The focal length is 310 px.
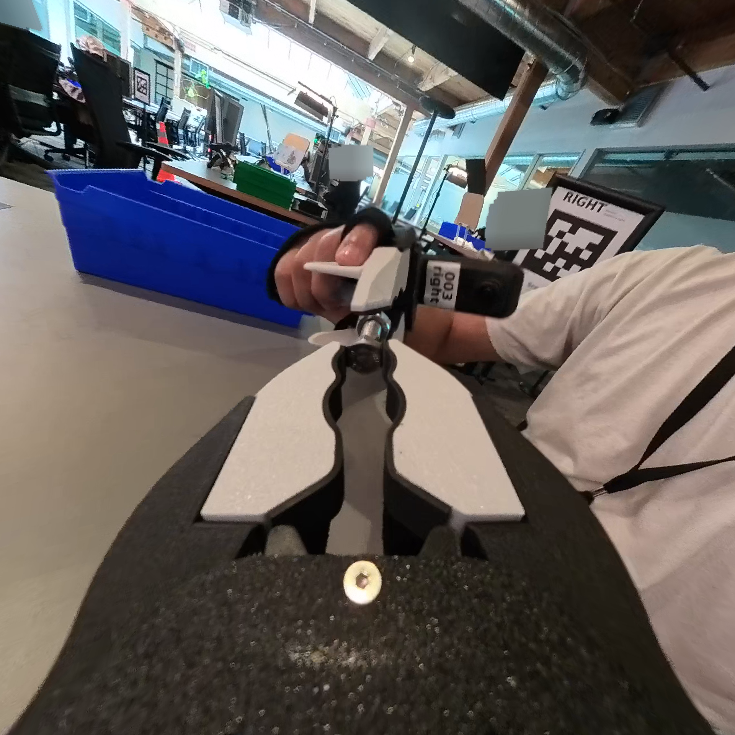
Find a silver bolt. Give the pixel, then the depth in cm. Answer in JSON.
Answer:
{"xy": [368, 332], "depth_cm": 14.2}

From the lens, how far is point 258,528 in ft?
0.201

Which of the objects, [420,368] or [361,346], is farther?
[361,346]

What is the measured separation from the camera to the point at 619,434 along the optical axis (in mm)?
350

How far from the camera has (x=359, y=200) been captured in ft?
8.489

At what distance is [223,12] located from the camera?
15.804 ft

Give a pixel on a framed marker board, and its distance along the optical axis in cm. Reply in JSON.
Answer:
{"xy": [588, 238], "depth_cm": 73.9}

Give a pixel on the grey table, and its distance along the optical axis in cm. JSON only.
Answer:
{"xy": [99, 378], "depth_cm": 24.8}

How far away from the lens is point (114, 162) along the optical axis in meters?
1.678

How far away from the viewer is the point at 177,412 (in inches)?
9.78

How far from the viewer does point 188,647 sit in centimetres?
4.2

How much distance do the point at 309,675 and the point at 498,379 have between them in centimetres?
288.0

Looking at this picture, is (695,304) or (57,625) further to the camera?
(695,304)

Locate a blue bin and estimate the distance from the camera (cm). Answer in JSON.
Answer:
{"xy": [179, 246], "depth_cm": 36.1}

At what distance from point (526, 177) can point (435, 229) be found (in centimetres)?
187.2

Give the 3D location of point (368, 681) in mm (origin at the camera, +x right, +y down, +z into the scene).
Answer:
(0, 40, 40)

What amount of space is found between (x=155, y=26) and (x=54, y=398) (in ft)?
25.127

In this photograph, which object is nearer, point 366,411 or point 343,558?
point 343,558

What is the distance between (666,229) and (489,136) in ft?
9.855

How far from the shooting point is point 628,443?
0.342 m

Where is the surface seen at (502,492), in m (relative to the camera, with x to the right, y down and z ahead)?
(0.029, 0.027, 0.067)
